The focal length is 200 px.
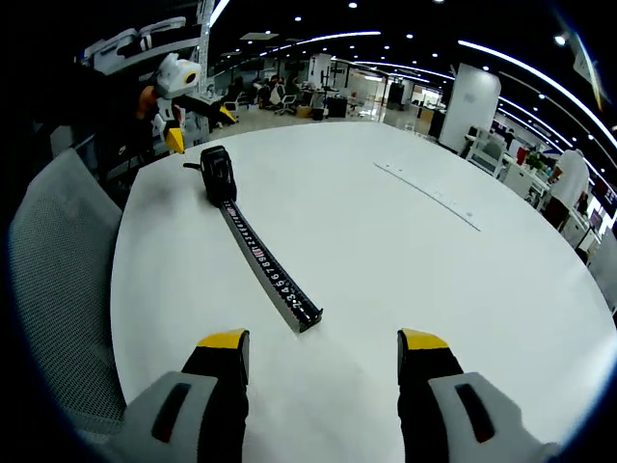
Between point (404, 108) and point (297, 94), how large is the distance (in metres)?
3.128

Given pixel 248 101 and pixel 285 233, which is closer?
pixel 285 233

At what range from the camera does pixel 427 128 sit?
4.368 metres

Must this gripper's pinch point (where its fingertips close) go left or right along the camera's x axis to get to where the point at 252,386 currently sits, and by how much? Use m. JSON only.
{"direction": "left", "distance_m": 0.057}

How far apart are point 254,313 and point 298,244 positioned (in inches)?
4.11

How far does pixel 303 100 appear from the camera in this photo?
166.32 inches

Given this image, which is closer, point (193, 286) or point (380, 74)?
point (193, 286)

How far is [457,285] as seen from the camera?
22.0 cm

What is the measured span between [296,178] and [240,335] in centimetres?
33.4

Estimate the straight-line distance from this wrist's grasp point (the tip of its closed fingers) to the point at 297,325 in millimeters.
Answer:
60

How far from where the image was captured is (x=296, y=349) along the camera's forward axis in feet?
0.528

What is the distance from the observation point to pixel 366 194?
36.2 cm

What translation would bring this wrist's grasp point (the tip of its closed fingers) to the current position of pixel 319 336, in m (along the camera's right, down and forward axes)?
(-0.001, 0.029, 0.047)

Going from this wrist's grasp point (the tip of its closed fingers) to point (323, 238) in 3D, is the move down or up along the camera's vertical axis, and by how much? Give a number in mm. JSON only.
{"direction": "up", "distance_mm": 59}

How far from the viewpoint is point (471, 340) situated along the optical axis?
0.161 metres

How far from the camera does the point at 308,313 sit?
172 millimetres

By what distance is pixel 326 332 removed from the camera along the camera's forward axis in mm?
176

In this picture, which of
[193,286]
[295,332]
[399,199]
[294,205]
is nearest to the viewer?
[295,332]

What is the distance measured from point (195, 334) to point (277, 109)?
18.326ft

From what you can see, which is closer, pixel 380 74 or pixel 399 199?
pixel 399 199

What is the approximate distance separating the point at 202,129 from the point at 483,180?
135.3 cm

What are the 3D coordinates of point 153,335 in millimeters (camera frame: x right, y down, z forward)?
(-167, 102, 143)

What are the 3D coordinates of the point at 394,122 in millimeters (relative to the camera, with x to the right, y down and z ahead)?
(2027, -2948, 4383)

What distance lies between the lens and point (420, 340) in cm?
8.1

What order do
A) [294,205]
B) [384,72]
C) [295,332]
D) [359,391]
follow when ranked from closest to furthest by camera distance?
1. [359,391]
2. [295,332]
3. [294,205]
4. [384,72]

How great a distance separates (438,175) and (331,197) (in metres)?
0.382

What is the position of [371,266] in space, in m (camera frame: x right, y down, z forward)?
(0.067, 0.036, 0.237)
